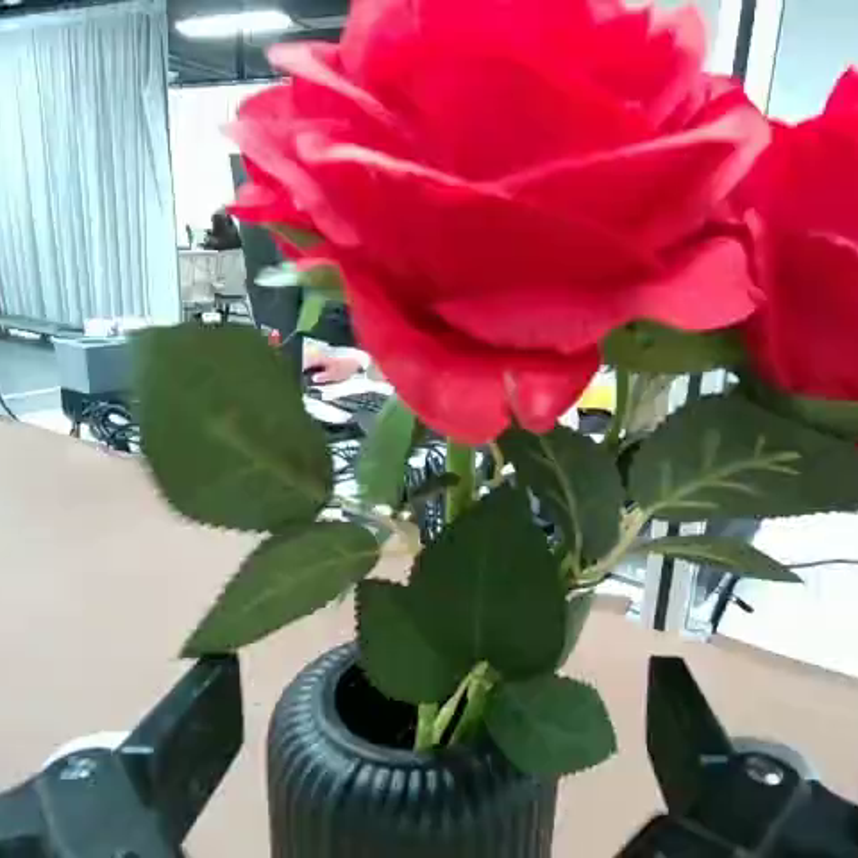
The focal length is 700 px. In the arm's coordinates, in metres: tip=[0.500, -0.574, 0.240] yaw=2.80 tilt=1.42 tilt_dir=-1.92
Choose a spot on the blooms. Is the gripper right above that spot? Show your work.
Blooms: at (519, 235)
Spot straight below the gripper: (440, 833)
Gap right in the picture: about 0.009 m
Gap up in the picture: about -0.021 m (as if seen from straight overhead; perspective puts the point's pixel above the landing spot)
Picture right, in the arm's axes = (cos(yaw), sin(yaw)) = (cos(2.80), sin(2.80)) = (-0.942, 0.335)
Picture up, in the arm's axes = (-sin(yaw), cos(yaw)) = (-0.335, -0.942)
Move = gap right * picture right + gap up * picture up = 0.009 * (-0.942, 0.335) + (-0.021) * (-0.335, -0.942) = (-0.001, 0.023) m
New position = tip + move = (0.500, -0.574) + (-0.001, 0.023) = (0.499, -0.551) m
Length of the move = sqrt((-0.001)^2 + 0.023^2) = 0.023 m
Lined up (within 0.02 m)? 0.023 >= 0.02, so no
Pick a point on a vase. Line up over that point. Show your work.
Vase: at (395, 794)
Spot straight below the gripper: (440, 833)
Gap right in the picture: about -0.012 m
Gap up in the picture: about 0.009 m
Picture right, in the arm's axes = (cos(yaw), sin(yaw)) = (cos(2.80), sin(2.80)) = (-0.942, 0.335)
Picture up, in the arm's axes = (-sin(yaw), cos(yaw)) = (-0.335, -0.942)
Move = gap right * picture right + gap up * picture up = -0.012 * (-0.942, 0.335) + 0.009 * (-0.335, -0.942) = (0.008, -0.012) m
New position = tip + move = (0.500, -0.574) + (0.008, -0.012) = (0.508, -0.586) m
Length of the move = sqrt(0.008^2 + (-0.012)^2) = 0.014 m
Lined up already (within 0.02 m)? 0.014 < 0.02, so yes
